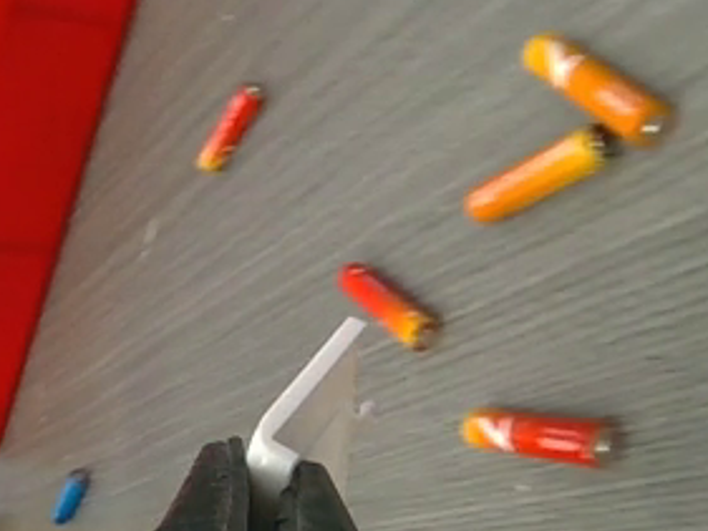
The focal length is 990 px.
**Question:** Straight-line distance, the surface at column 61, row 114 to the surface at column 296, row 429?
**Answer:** My estimate is 16.4 in.

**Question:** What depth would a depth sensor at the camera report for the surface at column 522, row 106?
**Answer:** Looks like 10.1 in.

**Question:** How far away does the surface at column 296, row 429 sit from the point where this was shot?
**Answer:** 5.2 in or so.

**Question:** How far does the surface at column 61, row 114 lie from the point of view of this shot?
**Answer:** Looks like 20.1 in.

